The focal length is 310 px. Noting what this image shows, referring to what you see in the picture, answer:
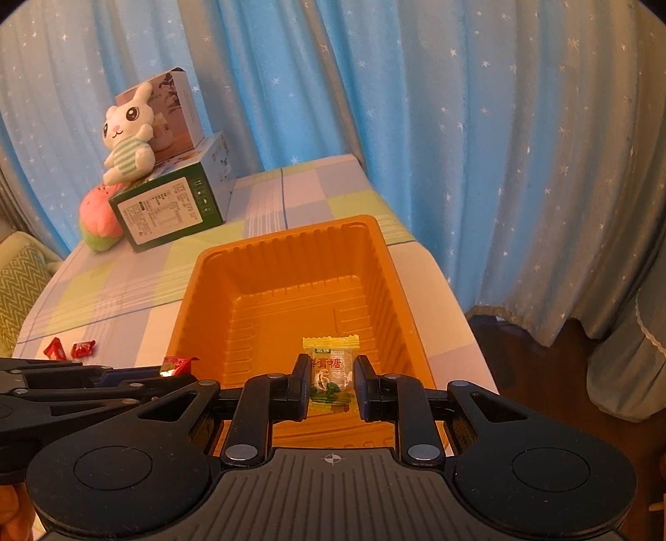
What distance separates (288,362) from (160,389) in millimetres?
170

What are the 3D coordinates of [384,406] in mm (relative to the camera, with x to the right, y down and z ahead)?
(17, 37, 92)

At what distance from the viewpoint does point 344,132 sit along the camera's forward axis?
2.173ft

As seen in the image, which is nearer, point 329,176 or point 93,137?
point 329,176

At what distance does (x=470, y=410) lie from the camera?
7.2 centimetres

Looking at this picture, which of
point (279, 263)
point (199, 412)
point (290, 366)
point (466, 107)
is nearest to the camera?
point (199, 412)

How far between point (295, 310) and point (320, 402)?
22.8cm

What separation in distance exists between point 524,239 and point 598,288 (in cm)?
43.2

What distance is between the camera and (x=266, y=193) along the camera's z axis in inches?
23.65

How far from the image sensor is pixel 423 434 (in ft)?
0.210

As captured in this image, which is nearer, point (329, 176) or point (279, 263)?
point (279, 263)

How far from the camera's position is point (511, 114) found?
1.966 feet

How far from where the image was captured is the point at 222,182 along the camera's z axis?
560 mm

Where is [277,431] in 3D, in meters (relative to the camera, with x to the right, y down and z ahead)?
(-0.047, 0.124, 0.250)

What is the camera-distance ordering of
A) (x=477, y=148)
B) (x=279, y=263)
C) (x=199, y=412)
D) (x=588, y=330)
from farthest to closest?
(x=588, y=330)
(x=477, y=148)
(x=279, y=263)
(x=199, y=412)

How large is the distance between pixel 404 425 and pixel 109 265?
66.2 centimetres

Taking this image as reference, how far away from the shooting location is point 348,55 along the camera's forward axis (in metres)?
0.567

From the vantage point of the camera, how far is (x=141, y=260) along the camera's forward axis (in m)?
0.507

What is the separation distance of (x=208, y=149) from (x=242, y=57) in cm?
28.7

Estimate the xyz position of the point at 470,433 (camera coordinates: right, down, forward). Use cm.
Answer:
(3.4, 3.5, 6.5)

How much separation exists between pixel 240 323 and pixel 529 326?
112.7cm

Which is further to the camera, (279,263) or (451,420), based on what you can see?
(279,263)

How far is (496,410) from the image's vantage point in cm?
7.4
